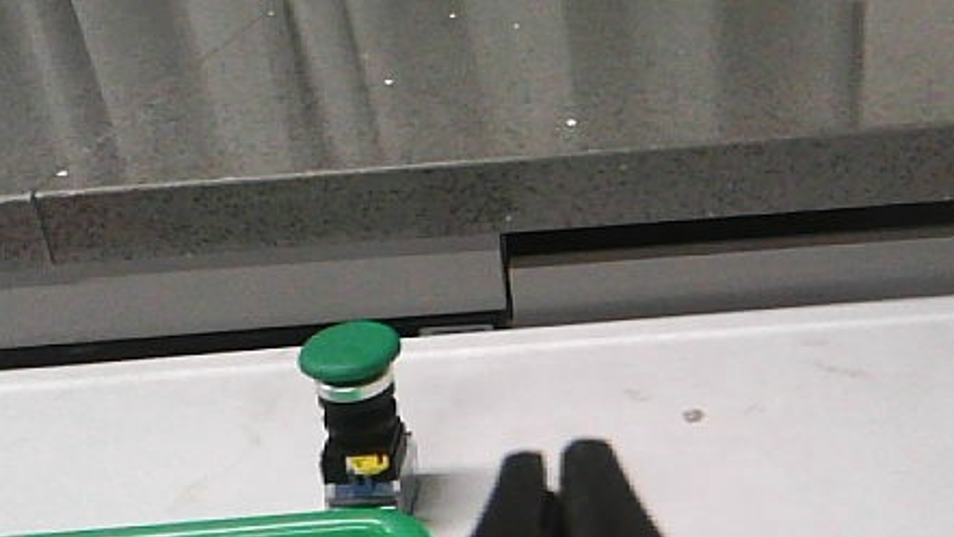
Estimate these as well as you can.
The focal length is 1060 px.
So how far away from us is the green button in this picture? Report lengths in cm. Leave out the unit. 39.7
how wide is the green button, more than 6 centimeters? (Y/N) N
